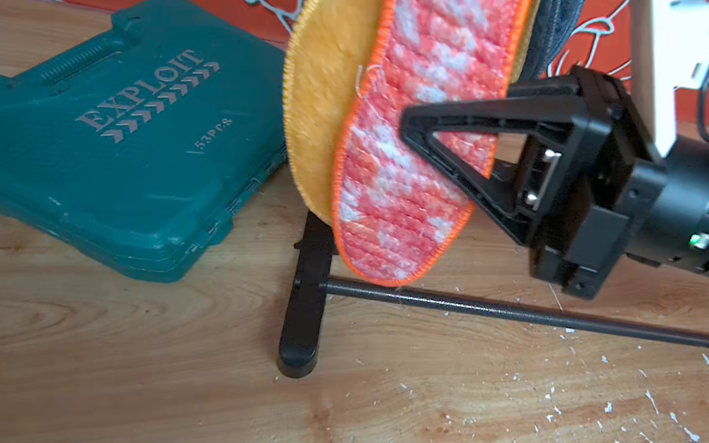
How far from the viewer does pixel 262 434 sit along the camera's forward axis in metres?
0.295

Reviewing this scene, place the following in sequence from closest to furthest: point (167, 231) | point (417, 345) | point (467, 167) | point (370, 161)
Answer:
point (467, 167) < point (370, 161) < point (167, 231) < point (417, 345)

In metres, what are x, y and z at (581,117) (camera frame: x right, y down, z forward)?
(0.087, -0.038, 0.144)

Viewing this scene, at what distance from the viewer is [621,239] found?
0.139m

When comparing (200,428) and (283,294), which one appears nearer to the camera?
(200,428)

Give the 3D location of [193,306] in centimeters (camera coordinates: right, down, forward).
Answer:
(-11.5, 6.1, 34.3)

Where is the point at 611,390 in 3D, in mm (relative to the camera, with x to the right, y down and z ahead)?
(236, 148, 330)

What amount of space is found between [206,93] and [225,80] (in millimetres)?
22

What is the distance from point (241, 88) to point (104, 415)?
25.8 centimetres

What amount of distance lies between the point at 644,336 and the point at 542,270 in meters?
0.305

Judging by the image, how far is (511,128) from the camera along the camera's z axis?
6.35 inches

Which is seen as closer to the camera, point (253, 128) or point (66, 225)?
point (66, 225)

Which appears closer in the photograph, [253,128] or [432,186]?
[432,186]

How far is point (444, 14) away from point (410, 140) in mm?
49

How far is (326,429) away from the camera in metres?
0.298

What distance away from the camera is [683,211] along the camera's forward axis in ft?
0.465

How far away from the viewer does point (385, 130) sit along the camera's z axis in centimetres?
19.2

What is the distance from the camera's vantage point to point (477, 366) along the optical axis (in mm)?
334

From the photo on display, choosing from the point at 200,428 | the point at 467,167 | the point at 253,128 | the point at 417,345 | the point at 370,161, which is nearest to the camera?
the point at 467,167

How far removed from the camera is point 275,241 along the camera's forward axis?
1.260ft

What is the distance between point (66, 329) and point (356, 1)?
0.930 feet

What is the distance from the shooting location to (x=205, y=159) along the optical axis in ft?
1.166

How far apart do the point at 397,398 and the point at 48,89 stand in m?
0.339
